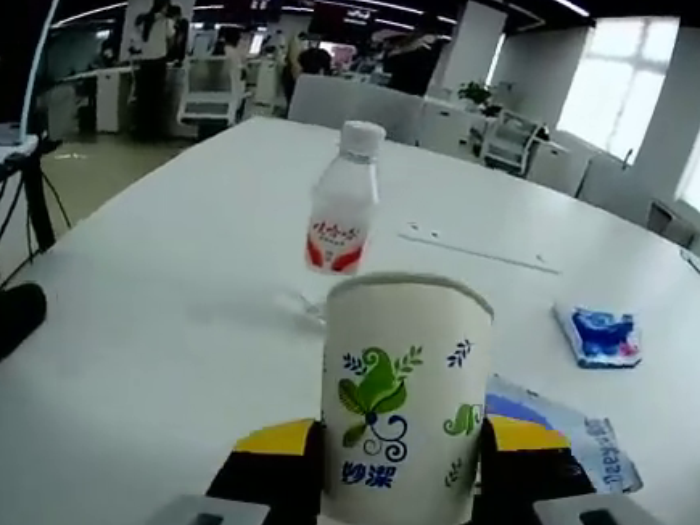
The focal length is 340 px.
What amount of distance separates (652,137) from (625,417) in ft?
10.70

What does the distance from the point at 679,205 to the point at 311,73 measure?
3.06 m

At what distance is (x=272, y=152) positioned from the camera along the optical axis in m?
0.70

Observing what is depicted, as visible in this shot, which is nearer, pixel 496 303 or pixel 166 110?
pixel 496 303

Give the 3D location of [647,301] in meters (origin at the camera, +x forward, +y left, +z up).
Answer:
(0.480, -0.584, -0.076)

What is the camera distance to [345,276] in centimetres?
27.6

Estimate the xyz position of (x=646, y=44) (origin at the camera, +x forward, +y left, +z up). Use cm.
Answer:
(193.7, -293.6, 237.1)

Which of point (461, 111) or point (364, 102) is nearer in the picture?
point (364, 102)

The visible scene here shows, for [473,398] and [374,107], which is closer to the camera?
[473,398]

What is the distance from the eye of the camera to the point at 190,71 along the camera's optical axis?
7.003 feet

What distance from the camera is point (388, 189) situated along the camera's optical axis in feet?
2.07

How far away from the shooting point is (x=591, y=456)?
174 millimetres

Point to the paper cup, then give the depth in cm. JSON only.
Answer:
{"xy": [406, 401], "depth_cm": 9.2}

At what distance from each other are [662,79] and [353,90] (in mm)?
3215

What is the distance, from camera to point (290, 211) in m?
0.49

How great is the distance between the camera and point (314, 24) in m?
2.74

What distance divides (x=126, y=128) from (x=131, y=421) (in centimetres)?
384.2

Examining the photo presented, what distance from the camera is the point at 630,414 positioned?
0.25 m
